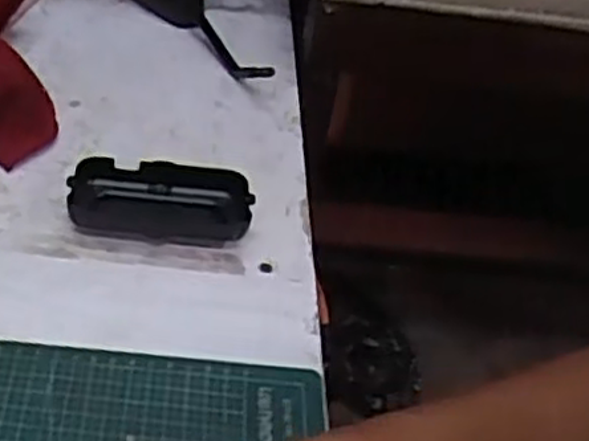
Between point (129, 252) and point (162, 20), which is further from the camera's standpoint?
point (162, 20)

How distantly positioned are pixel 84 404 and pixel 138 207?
0.506 ft

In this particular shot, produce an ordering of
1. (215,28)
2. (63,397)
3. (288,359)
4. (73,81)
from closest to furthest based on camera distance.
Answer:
(63,397), (288,359), (73,81), (215,28)

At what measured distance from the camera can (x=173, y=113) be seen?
0.648 m

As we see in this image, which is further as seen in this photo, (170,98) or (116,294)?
(170,98)

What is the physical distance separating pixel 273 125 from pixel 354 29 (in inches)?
3.74

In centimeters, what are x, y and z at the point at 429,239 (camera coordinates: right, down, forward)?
(18.1, 2.3, 123.1)

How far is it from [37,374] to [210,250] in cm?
13.9

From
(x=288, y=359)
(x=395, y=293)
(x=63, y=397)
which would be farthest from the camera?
(x=395, y=293)

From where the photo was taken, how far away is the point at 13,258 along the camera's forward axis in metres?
0.508

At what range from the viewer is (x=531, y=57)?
2.210 ft

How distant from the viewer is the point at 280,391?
46.7 cm

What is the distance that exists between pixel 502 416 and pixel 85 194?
0.280 meters

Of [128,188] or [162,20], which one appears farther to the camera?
[162,20]

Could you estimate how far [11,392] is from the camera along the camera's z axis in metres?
0.435

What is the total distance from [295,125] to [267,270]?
0.162m

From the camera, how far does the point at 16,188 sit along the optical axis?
557 mm

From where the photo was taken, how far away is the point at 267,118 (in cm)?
66.4

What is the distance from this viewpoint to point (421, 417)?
38.2 cm

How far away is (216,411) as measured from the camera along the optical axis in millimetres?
451

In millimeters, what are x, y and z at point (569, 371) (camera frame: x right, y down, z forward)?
(122, 67, 419)

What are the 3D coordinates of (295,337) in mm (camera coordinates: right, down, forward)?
(-1, 66, 502)

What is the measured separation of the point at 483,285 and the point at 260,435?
123.9 centimetres
